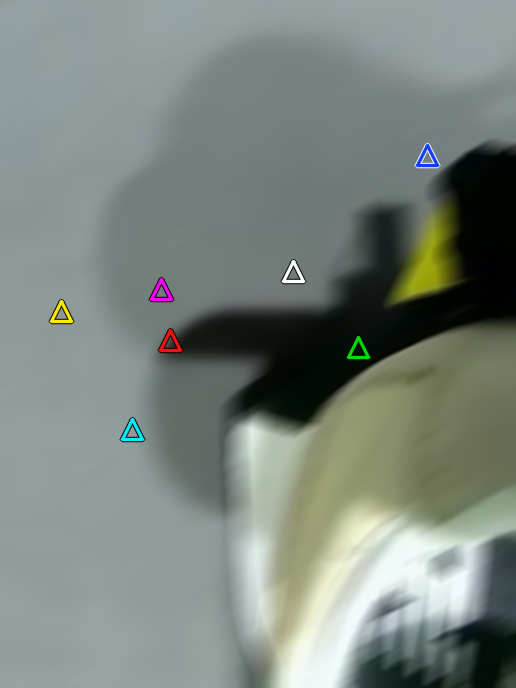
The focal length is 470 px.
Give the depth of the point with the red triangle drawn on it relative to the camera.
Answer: about 16.1 cm
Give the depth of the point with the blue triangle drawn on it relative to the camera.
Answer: about 16.7 cm
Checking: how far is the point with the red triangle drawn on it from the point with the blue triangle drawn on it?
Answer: about 12.2 cm
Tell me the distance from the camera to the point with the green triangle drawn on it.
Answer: about 16.5 cm
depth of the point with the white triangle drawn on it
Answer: about 16.4 cm
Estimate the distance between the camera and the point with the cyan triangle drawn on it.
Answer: about 16.0 cm
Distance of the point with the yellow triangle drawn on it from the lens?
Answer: about 16.0 cm
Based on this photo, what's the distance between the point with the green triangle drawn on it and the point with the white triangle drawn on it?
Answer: about 3.5 cm
